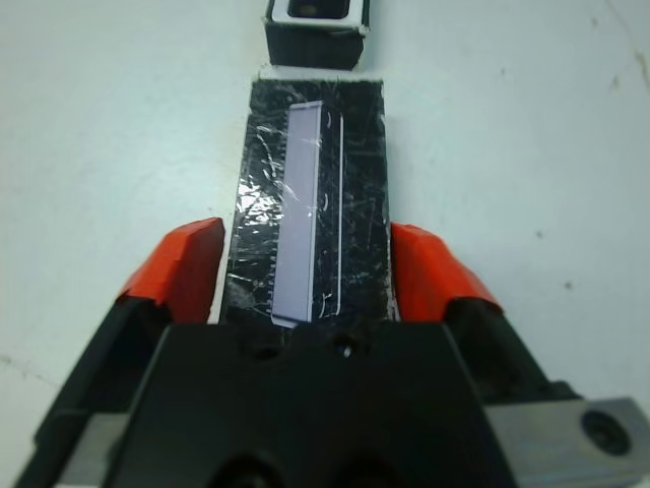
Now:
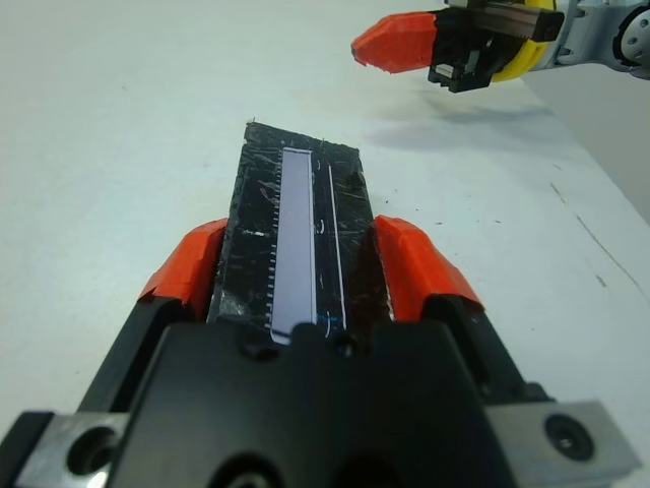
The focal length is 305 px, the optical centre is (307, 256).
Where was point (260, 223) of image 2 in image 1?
moved
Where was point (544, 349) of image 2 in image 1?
[523, 85]
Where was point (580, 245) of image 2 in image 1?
[589, 22]
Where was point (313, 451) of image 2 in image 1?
on the gripper
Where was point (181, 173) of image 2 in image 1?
out of view
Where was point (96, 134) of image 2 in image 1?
out of view
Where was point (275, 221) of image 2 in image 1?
moved
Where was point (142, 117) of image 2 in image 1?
out of view
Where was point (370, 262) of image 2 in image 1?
moved
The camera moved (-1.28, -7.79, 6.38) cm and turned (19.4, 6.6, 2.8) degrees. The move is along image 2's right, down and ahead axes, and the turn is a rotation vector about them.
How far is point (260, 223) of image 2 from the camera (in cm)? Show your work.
In image 1: it moved, so can't triangulate
Estimated depth ≈ 11.4 cm
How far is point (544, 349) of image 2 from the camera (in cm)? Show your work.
In image 1: (523, 85)
Lens distortion: small
With the camera's turn undone = (523, 85) rotated by (-19.4, -6.6, -2.8) degrees = (449, 202)
Disparity in y = 202 - 349 = -147 px
Pixels from centre = 202 - 256 = -54 px
Depth = (focal length × move down - pixels from centre × move ahead) / disparity = (305 × (-7.79) - (-54) × 6.38) / (-147) = (-2375.95 - (-344.52)) / (-147) = -2031.43 / (-147) = 13.8 cm
